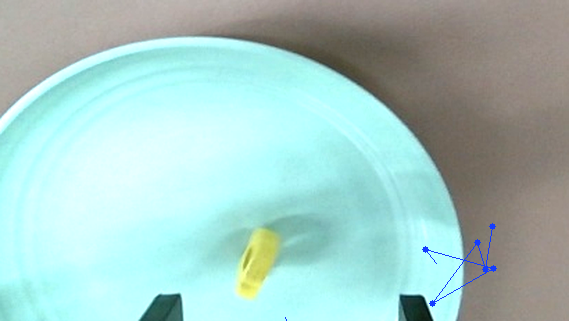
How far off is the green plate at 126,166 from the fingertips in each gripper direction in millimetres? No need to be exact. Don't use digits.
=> left by sixty-nine millimetres, up by thirty-seven millimetres, forward by fifty-five millimetres
